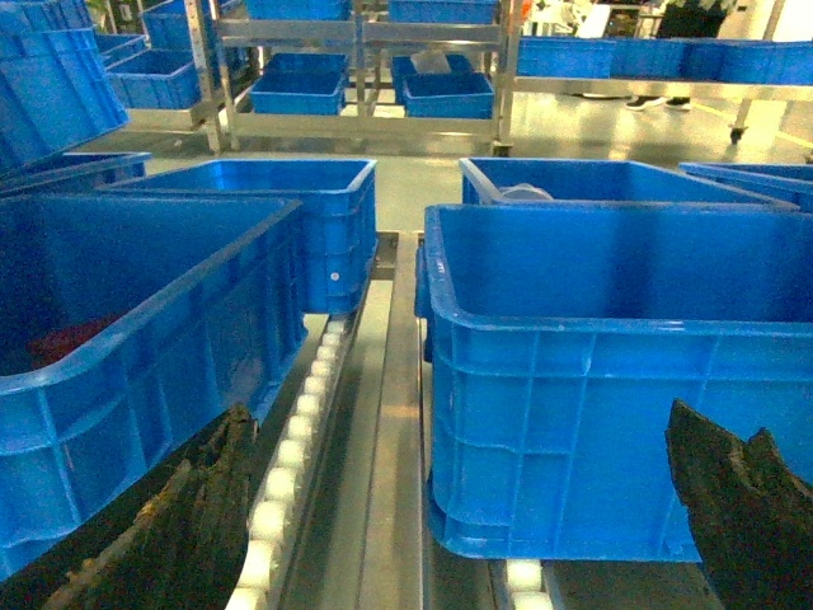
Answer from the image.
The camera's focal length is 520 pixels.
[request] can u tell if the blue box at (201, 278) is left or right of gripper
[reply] left
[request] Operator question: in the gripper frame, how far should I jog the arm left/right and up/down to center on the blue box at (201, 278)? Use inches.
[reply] left: 5.8 in, then down: 3.0 in
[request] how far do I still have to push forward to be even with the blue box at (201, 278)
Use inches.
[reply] 8.7 in
